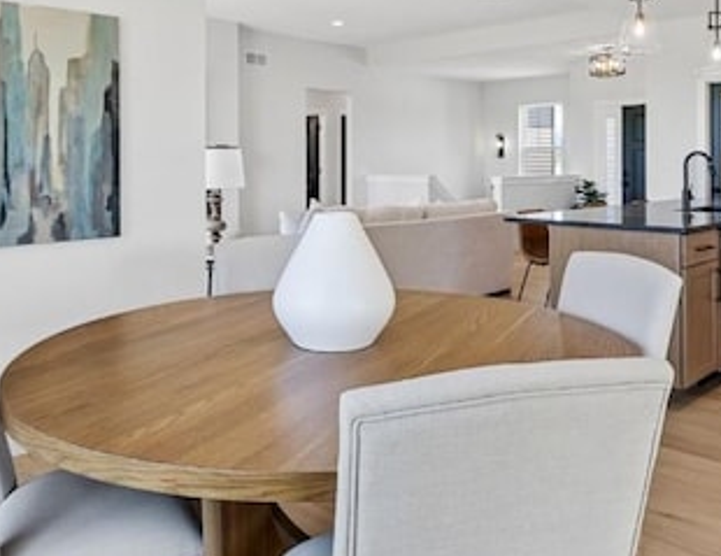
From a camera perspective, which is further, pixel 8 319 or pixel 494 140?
pixel 494 140

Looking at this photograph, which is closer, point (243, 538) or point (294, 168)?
point (243, 538)

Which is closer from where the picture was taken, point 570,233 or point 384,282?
point 384,282

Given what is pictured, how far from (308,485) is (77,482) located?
2.51 feet

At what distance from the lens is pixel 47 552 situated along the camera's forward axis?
1.38m

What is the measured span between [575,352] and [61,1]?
7.52 ft

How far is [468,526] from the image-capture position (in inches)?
41.8

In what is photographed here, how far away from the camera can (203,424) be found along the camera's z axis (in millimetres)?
1243

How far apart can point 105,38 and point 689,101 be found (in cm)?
591

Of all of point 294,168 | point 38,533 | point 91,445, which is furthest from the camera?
point 294,168

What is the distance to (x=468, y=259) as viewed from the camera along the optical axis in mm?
5996

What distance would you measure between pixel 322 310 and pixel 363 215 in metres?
3.84

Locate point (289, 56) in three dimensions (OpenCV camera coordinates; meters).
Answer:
(-0.86, -2.69, 8.50)

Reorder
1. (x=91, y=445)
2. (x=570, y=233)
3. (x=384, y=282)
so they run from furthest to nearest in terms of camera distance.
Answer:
(x=570, y=233) > (x=384, y=282) > (x=91, y=445)

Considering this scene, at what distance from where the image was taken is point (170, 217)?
3.18 m

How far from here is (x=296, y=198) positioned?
8887 mm

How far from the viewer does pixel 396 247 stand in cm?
535

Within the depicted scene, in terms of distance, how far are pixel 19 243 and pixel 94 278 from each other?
0.36m

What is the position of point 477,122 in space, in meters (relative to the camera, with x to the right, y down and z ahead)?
(1.87, -2.58, 11.88)

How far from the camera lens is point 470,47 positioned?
27.6ft

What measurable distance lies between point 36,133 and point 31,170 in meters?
0.15

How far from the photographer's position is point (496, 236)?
6.28 meters

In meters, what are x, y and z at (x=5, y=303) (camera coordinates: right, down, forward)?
(-1.36, 0.10, 2.69)
